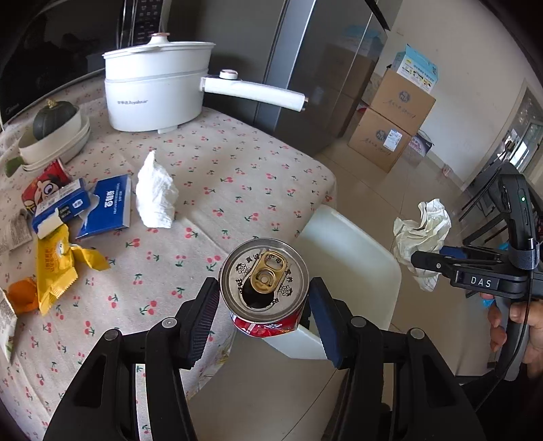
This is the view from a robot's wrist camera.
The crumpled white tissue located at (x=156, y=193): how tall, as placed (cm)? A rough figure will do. around 6 centimeters
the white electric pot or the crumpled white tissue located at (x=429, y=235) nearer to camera the crumpled white tissue
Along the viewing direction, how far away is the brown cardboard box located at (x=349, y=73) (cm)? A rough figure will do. around 62 centimeters
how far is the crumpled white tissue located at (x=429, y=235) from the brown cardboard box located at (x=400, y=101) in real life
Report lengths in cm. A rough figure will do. around 118 centimeters
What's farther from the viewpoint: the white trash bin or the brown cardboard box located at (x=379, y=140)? the brown cardboard box
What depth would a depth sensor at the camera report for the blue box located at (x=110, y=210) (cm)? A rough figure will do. around 18 centimeters
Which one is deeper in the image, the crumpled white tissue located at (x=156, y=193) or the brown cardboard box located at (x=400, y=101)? the brown cardboard box
